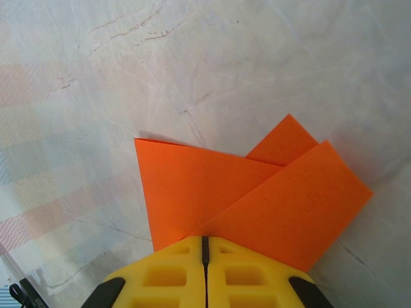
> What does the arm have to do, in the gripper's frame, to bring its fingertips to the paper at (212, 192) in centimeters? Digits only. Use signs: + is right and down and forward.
[0.2, -2.6, 0.0]
